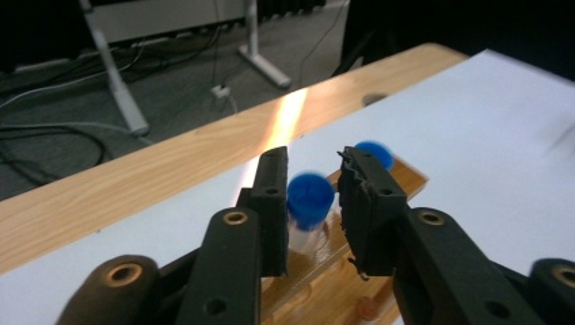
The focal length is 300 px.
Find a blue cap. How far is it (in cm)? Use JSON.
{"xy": [309, 188], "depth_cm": 9.1}
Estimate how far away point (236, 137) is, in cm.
33.7
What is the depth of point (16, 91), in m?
1.437
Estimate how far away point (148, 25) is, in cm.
136.2
